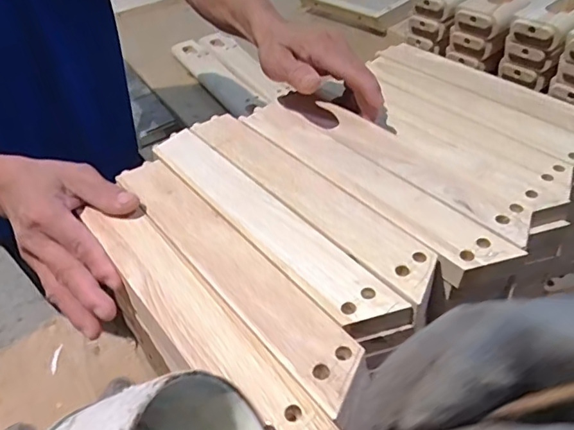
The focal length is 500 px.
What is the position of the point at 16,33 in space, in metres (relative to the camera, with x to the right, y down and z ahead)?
(-0.381, -0.255, 0.702)

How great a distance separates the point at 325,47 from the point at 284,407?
32.3cm

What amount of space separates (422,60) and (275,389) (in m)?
0.45

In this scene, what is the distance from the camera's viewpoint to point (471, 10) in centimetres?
63.0

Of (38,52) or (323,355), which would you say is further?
(38,52)

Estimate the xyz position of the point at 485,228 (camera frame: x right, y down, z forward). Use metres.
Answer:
(0.145, 0.010, 0.364)

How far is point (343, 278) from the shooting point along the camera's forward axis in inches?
13.58

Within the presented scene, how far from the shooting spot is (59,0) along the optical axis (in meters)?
0.74

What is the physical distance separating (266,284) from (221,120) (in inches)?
8.72

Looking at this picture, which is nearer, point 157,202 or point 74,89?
point 157,202

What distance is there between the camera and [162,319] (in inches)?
13.11

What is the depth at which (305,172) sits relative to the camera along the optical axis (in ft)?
1.42

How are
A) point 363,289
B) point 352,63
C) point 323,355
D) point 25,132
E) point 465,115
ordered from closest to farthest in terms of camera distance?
point 323,355
point 363,289
point 352,63
point 465,115
point 25,132

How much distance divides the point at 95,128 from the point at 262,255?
1.948ft

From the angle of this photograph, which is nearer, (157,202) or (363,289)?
(363,289)

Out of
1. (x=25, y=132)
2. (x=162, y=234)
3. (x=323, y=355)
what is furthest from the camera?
(x=25, y=132)

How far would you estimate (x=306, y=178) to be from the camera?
42.6 cm

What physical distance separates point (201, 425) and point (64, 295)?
0.740 ft

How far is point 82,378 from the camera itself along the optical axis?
64.3 centimetres

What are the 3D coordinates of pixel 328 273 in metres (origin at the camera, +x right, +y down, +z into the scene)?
(0.029, 0.041, 0.350)

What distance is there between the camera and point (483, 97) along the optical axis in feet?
1.74

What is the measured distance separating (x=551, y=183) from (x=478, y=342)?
0.32 meters

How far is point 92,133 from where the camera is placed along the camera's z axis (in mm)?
841
